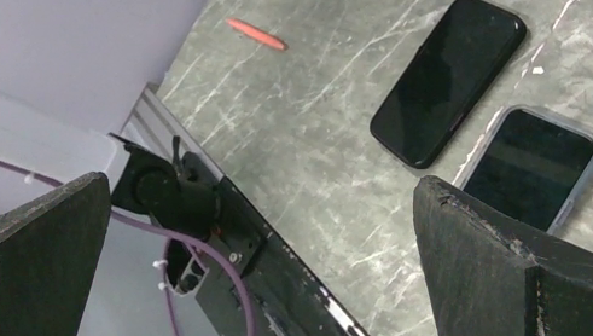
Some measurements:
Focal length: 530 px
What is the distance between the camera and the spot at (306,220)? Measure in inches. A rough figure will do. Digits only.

21

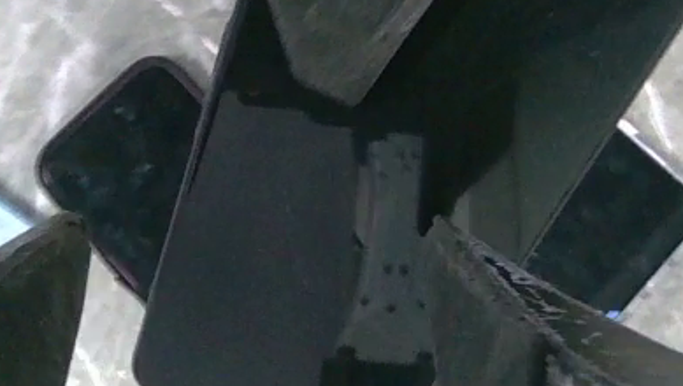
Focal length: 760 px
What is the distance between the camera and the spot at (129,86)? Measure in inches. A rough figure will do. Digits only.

12

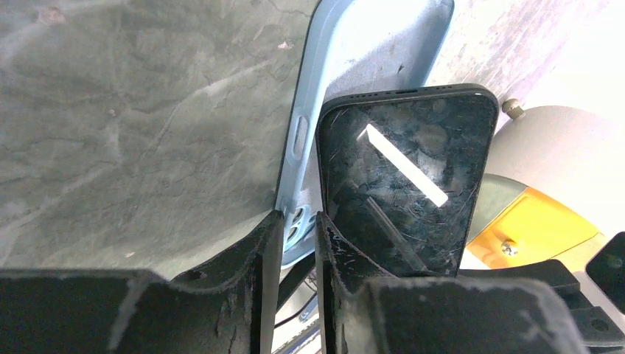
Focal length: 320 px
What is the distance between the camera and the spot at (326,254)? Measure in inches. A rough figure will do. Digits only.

4

